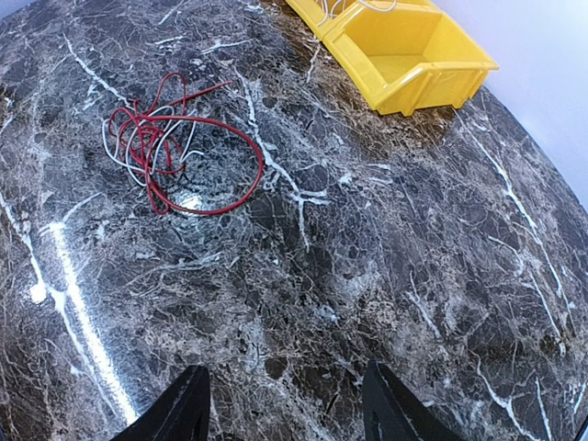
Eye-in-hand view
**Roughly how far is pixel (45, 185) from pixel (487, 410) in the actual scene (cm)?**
45.3 centimetres.

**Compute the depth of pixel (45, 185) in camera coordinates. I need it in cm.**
24.1 centimetres.

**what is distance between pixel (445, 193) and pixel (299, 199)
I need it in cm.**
14.9 centimetres.

